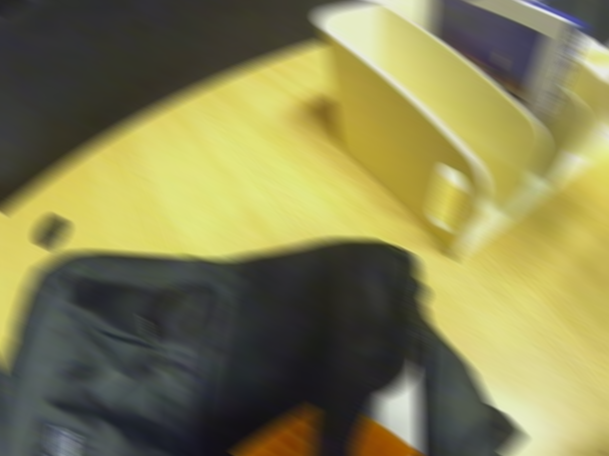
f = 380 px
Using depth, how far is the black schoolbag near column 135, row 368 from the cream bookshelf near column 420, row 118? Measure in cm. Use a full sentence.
The distance of the black schoolbag near column 135, row 368 from the cream bookshelf near column 420, row 118 is about 32.9 centimetres.

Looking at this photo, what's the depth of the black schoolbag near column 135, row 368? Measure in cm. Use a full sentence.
The camera is separated from the black schoolbag near column 135, row 368 by 27.7 centimetres.

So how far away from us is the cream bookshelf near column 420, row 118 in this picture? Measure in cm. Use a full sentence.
In this image, the depth of the cream bookshelf near column 420, row 118 is roughly 26.5 centimetres.

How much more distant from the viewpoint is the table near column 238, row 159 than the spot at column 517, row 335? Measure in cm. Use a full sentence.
Relative to the spot at column 517, row 335, the table near column 238, row 159 is further back by 16.3 centimetres.

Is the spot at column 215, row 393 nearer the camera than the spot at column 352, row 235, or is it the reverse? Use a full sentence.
Comparing how far the spot at column 215, row 393 and the spot at column 352, row 235 are from the camera, the nearer is the spot at column 215, row 393.

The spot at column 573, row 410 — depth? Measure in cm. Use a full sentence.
From the lens, the spot at column 573, row 410 is about 23.7 centimetres away.

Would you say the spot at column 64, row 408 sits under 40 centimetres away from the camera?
Yes.

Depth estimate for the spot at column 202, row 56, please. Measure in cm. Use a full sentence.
The spot at column 202, row 56 is at a depth of 49.6 centimetres.

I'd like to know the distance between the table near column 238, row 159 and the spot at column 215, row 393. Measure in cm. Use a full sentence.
The table near column 238, row 159 and the spot at column 215, row 393 are 30.9 centimetres apart.

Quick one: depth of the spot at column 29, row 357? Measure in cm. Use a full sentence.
The spot at column 29, row 357 appears at a camera distance of 26.6 centimetres.

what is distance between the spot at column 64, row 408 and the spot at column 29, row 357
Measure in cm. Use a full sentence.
The estimated distance from the spot at column 29, row 357 to the spot at column 64, row 408 is 6.6 centimetres.

